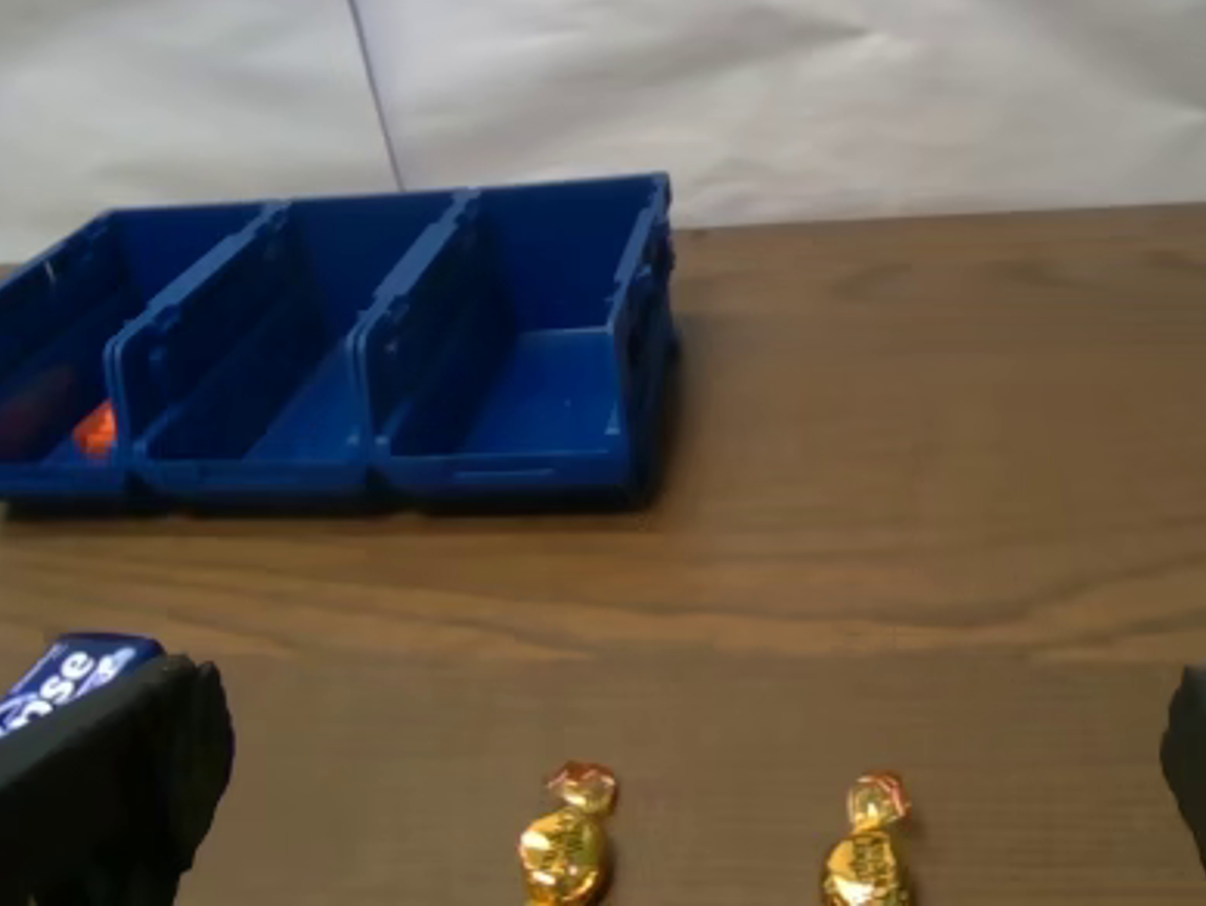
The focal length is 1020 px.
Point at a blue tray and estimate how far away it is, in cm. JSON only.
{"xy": [407, 345], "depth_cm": 40.0}
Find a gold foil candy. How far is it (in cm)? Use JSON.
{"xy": [565, 845], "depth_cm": 26.1}
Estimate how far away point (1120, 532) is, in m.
0.356
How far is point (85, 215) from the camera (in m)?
0.670
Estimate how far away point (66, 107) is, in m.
0.627
